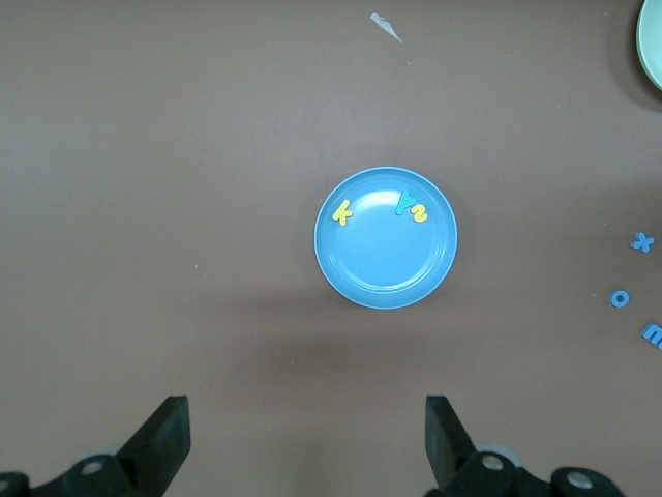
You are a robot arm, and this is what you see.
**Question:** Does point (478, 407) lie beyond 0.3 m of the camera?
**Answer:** Yes

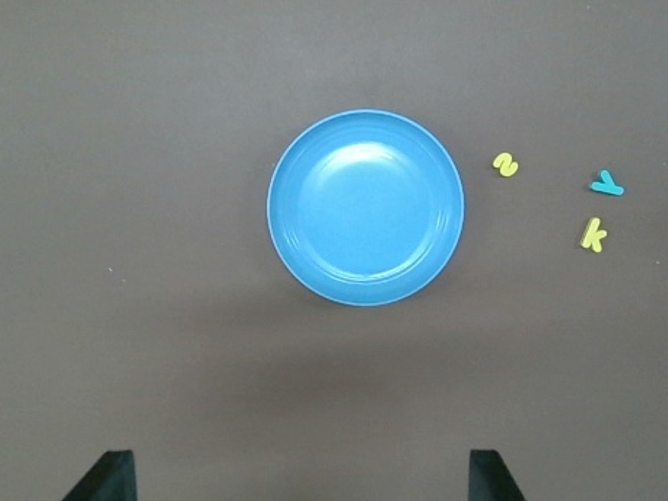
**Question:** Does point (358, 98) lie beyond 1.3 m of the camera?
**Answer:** No

